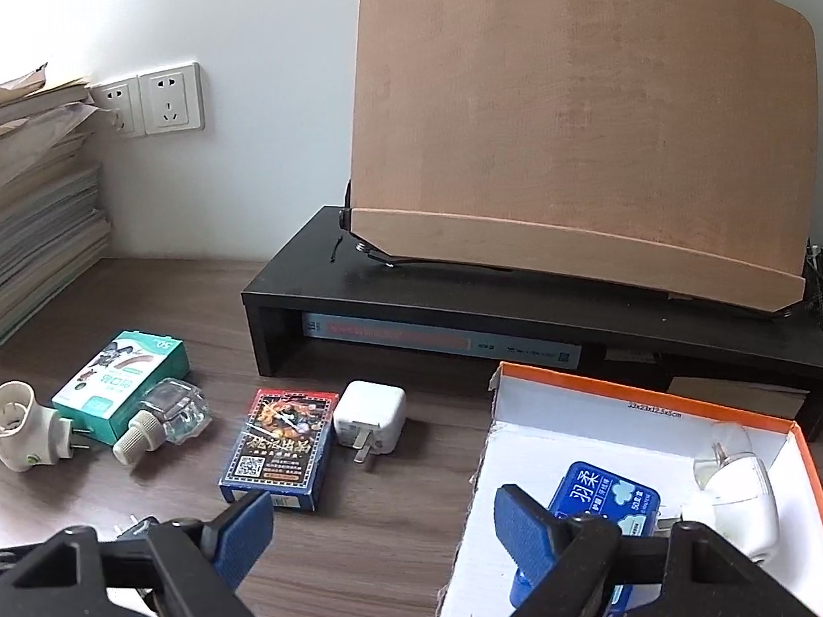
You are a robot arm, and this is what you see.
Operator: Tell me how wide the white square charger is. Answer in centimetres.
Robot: 4.5
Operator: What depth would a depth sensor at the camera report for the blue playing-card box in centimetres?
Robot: 29.7
